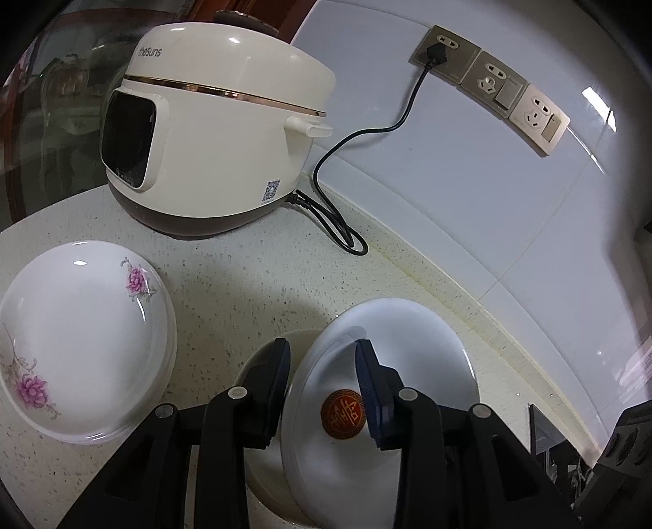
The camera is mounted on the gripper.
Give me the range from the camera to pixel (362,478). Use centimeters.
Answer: It's roughly 9.6 cm from the lens.
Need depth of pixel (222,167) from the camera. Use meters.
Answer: It's 0.182 m away.
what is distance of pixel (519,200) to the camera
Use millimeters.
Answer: Around 273 mm.
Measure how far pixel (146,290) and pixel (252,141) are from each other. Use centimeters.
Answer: That's roughly 14.5 cm.
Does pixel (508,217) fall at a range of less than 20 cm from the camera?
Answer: no
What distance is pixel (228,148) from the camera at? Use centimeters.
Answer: Pixel (228,148) sits about 17.2 cm away.
